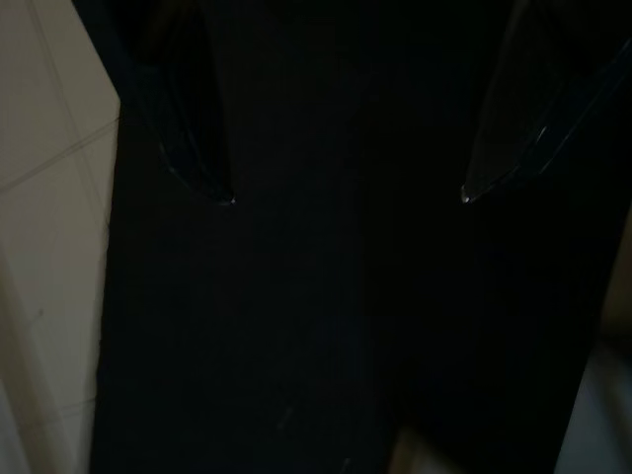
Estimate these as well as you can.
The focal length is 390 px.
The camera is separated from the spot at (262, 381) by 28 inches.
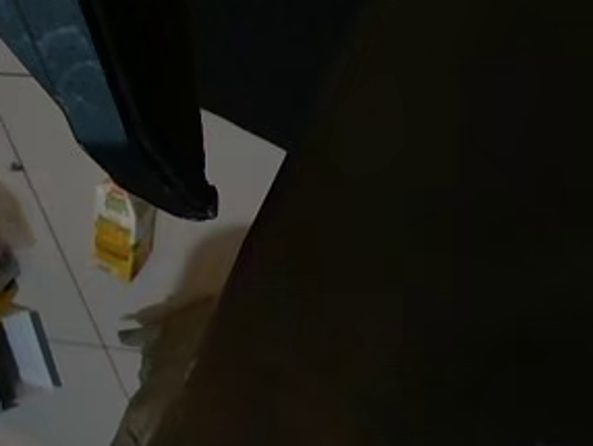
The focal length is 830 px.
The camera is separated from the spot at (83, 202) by 48 inches.
